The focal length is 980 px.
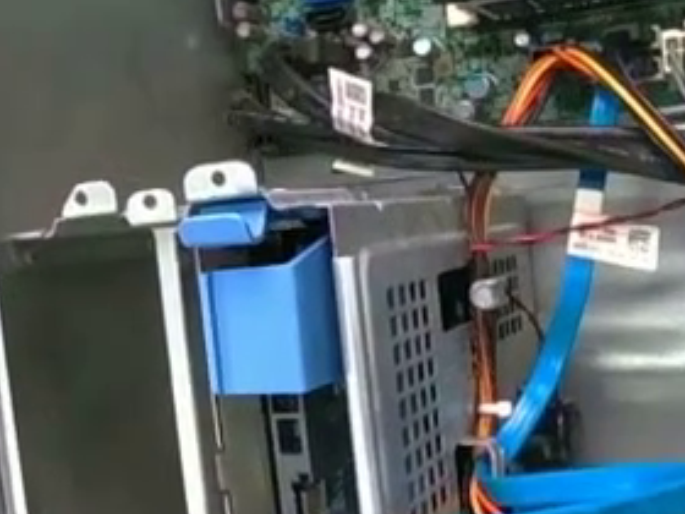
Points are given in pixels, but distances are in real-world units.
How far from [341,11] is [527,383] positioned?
14.0 centimetres

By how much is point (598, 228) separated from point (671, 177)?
0.024 metres

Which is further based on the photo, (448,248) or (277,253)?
(448,248)

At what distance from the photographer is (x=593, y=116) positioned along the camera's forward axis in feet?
0.880

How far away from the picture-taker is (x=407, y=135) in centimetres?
26.1

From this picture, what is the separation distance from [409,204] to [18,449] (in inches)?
4.21

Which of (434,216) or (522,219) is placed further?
(522,219)

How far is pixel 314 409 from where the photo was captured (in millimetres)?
204

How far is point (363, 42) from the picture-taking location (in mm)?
332

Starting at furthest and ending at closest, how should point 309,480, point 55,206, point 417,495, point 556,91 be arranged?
point 556,91 → point 55,206 → point 417,495 → point 309,480

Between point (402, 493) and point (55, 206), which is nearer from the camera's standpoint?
point (402, 493)

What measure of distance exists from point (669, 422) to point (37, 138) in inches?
8.48

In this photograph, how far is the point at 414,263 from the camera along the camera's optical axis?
0.778 ft

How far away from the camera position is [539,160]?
0.845 feet

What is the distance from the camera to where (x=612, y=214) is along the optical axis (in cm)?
26.9

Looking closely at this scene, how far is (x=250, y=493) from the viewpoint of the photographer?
8.29 inches

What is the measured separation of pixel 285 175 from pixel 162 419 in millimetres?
108

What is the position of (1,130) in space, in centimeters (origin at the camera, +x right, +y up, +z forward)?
(-8.0, 3.0, 23.6)

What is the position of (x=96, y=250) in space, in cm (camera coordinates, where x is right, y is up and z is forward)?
(-6.7, 0.2, 27.1)

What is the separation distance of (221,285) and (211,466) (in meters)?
0.042

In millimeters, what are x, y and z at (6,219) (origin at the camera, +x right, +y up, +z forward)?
(-78, 9, 232)

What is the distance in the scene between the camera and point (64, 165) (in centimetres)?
25.9

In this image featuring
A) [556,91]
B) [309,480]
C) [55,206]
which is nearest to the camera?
[309,480]
